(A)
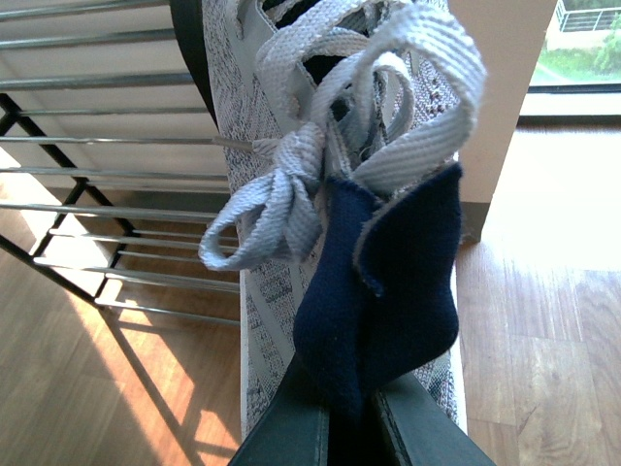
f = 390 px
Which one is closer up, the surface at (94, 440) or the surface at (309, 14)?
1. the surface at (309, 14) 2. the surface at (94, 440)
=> 1.
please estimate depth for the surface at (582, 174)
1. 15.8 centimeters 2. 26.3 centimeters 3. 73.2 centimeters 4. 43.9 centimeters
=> 3.
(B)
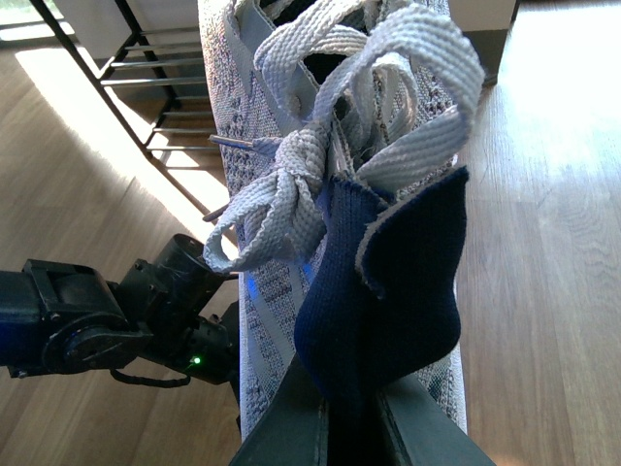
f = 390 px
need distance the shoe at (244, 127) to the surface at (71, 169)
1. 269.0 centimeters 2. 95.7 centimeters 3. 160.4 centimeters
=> 2.
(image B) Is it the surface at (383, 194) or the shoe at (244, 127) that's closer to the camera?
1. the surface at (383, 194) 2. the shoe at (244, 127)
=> 1.
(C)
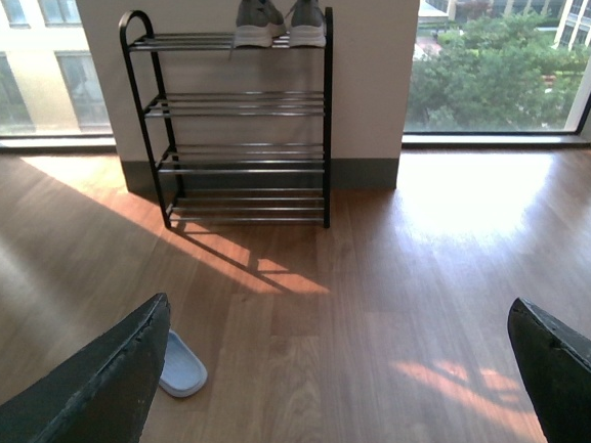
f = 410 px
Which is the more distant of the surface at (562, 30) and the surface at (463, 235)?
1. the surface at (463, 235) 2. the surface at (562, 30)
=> 2.
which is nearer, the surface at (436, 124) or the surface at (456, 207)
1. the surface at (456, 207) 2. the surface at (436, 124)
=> 1.
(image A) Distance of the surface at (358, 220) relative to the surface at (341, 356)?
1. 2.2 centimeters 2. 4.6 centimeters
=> 1.
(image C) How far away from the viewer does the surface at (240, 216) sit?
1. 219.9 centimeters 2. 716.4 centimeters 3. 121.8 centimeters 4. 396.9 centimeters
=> 3.
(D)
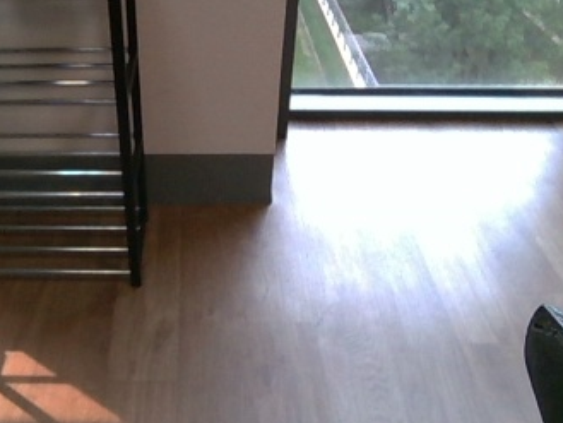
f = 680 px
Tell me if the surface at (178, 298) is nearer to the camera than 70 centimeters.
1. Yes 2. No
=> 2.
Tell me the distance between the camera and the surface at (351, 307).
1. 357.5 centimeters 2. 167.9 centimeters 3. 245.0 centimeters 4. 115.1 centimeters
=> 4.
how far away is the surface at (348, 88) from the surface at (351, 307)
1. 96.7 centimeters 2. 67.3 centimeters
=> 2.
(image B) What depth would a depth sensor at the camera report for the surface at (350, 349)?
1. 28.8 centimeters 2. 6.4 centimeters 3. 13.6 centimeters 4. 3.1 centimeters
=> 2.
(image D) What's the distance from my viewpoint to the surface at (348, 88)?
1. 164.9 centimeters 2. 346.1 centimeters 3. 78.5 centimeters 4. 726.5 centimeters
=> 1.
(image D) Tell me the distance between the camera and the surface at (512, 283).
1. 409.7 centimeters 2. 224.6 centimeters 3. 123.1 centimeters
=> 3.
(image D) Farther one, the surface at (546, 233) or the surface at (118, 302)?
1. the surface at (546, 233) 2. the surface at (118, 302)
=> 1.
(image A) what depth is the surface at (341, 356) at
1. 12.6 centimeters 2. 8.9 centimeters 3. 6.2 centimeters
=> 3.
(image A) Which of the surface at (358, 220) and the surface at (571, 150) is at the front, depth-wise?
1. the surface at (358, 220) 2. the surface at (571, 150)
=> 1.
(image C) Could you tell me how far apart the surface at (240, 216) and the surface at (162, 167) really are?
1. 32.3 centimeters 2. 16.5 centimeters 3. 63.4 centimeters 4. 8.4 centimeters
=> 1.
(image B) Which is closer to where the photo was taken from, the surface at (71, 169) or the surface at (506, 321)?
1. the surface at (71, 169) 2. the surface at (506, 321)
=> 2.
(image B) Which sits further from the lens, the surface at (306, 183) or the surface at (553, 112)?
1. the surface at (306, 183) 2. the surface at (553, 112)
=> 2.
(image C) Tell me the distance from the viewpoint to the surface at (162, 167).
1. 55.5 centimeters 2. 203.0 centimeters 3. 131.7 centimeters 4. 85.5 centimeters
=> 3.
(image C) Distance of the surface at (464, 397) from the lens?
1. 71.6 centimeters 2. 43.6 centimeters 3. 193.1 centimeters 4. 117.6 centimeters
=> 1.
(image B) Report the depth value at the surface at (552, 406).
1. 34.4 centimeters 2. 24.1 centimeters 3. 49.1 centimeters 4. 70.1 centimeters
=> 3.
